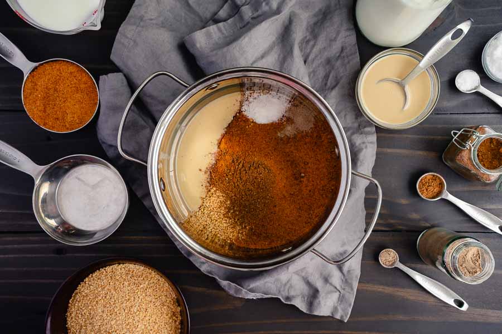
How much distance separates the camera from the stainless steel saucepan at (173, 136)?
Roughly 49.1 cm.

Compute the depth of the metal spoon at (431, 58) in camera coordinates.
About 46.2 cm from the camera.

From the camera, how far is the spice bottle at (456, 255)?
Roughly 50.2 cm from the viewpoint.

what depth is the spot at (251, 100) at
48.7 cm, roughly.

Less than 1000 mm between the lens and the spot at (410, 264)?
yes

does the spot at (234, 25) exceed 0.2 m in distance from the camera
yes

